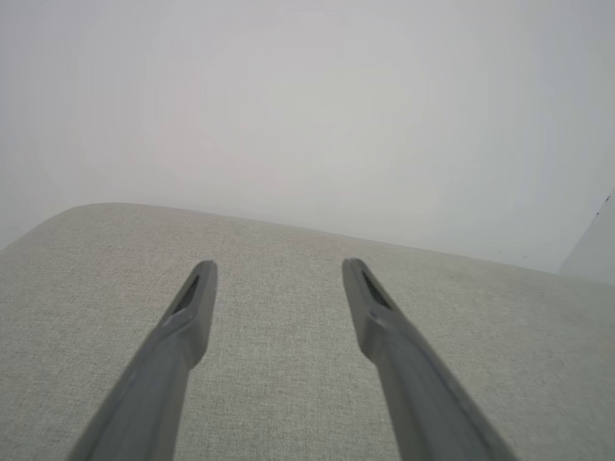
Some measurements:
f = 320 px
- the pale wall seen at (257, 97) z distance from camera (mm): 524
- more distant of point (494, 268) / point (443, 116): point (443, 116)
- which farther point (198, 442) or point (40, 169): point (40, 169)
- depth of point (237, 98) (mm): 520
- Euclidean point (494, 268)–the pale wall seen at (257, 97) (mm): 439
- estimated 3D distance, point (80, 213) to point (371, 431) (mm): 443
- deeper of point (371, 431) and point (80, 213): point (80, 213)
